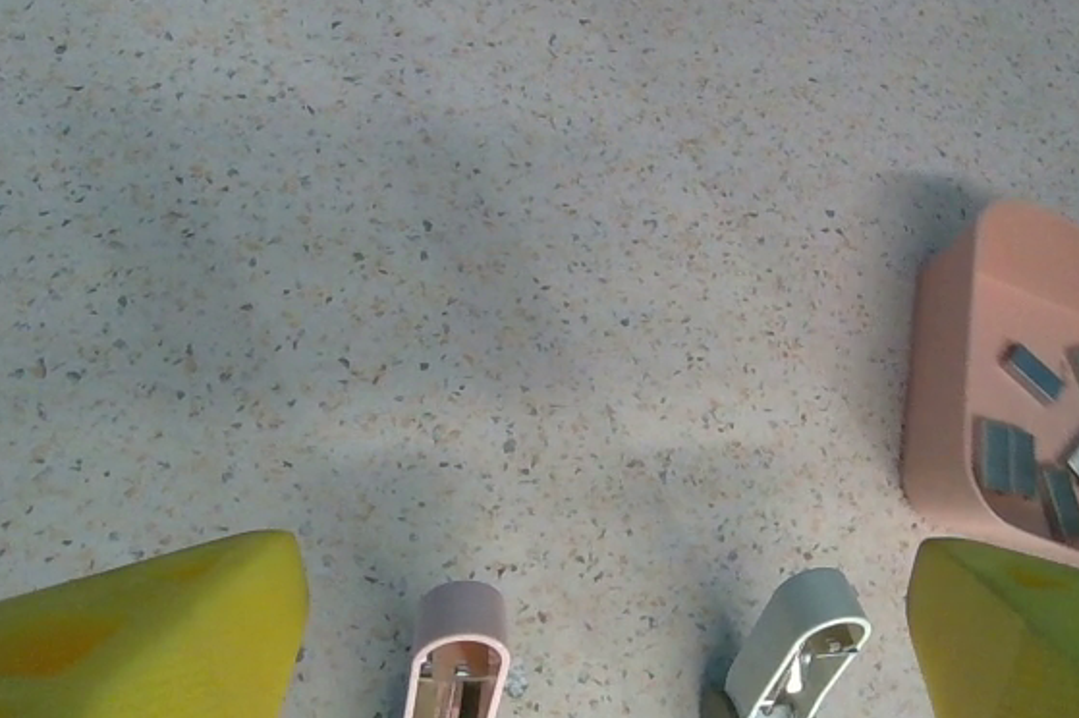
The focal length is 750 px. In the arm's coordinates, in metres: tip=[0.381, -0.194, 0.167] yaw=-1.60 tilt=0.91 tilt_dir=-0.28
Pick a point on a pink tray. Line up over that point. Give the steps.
Pink tray: pixel (1033, 280)
Spot straight below the gripper: (485, 594)
Gap right in the image: about 0.242 m
Gap up in the image: about 0.135 m
Image right, in the arm's axes = (cos(yaw), sin(yaw)) = (cos(-1.60), sin(-1.60)) = (-0.029, -1.000)
Image up, in the arm's axes = (-sin(yaw), cos(yaw)) = (1.000, -0.029)
Move = gap right * image right + gap up * image up = 0.242 * (-0.029, -1.000) + 0.135 * (1.000, -0.029) = (0.128, -0.246) m
Target = tip + move = (0.381, -0.194) + (0.128, -0.246) = (0.509, -0.440) m
Distance to move = sqrt(0.128^2 + (-0.246)^2) = 0.277 m
Lined up already (within 0.02 m)? 0.277 >= 0.02, so no
